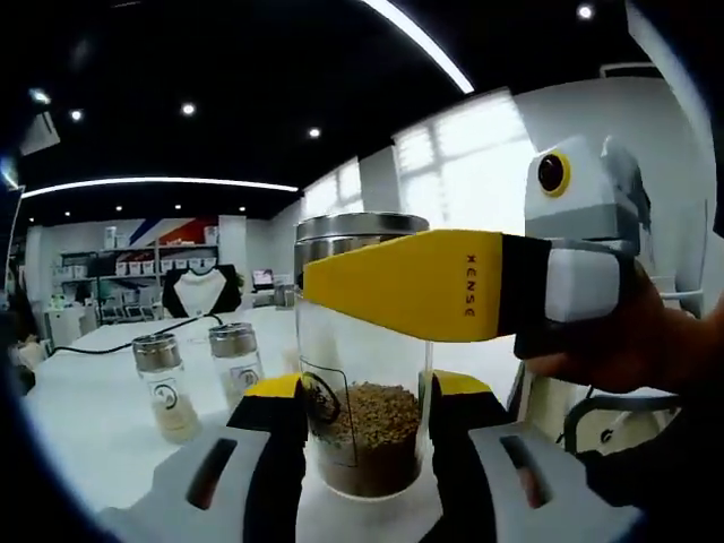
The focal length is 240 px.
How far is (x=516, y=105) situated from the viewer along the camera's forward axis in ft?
5.482

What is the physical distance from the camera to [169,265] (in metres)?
3.417

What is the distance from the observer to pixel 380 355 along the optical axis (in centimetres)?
7.4

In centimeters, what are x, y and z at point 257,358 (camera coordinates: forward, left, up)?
(18.2, 9.9, -7.8)

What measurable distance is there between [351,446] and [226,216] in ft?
18.399

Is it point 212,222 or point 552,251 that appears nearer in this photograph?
point 552,251

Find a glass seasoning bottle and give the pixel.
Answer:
[364, 436]

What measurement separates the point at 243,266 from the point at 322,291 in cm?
530.4

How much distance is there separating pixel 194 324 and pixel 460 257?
36.98 inches

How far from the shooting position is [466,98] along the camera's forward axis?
6.694ft

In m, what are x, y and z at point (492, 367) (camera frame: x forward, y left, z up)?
(0.232, -0.142, -0.113)

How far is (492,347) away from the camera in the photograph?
0.292 m

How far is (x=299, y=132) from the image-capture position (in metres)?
2.850

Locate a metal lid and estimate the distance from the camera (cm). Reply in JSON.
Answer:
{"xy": [360, 230], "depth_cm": 6.9}

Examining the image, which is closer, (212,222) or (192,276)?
(192,276)

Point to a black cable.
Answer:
[108,351]

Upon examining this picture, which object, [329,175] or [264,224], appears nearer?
[329,175]

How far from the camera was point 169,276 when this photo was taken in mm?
946

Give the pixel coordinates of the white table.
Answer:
(91,431)

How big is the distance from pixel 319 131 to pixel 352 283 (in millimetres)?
3232

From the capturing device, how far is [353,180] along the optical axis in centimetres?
338.1
